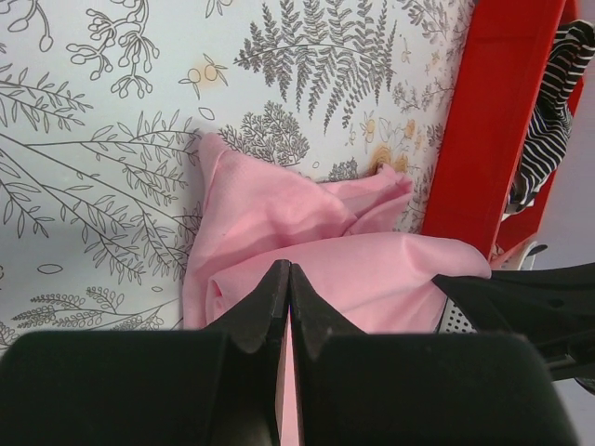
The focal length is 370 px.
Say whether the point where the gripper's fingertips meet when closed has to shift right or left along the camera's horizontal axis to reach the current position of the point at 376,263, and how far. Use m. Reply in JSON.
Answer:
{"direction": "right", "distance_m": 0.056}

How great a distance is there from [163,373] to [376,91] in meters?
0.28

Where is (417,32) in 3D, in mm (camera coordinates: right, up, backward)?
(104, 158, -295)

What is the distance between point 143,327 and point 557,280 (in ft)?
0.91

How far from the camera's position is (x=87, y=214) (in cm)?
13.7

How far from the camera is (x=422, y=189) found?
0.39 m

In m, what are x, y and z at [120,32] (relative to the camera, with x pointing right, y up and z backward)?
(-0.061, 0.069, -0.129)

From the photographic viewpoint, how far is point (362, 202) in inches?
10.79

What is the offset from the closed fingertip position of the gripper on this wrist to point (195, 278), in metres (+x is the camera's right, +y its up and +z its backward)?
(-0.045, -0.007, -0.029)

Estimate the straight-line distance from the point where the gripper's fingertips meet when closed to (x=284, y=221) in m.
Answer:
0.06

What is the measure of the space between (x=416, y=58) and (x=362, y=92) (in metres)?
0.09

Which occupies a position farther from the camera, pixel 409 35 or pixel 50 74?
pixel 409 35

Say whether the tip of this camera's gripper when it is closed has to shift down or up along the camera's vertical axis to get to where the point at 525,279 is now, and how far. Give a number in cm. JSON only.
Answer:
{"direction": "down", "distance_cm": 2.2}

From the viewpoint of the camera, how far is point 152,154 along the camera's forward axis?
0.492ft

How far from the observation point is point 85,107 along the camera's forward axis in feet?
0.42

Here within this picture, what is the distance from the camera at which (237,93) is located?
0.574 ft

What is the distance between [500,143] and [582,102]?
45.7cm

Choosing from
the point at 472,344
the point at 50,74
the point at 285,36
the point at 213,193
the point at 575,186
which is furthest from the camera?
the point at 575,186

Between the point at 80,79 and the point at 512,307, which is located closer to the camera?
the point at 80,79

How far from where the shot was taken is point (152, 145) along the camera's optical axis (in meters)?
0.15

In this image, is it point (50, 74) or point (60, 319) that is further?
point (60, 319)

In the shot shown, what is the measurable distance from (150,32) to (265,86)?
0.06 metres

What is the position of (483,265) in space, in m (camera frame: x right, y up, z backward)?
(0.150, -0.030, -0.280)

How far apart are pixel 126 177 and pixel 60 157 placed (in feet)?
0.08

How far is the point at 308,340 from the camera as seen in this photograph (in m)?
0.07

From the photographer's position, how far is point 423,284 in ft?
0.93

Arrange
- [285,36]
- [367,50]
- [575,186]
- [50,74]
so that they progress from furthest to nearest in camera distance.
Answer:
[575,186]
[367,50]
[285,36]
[50,74]
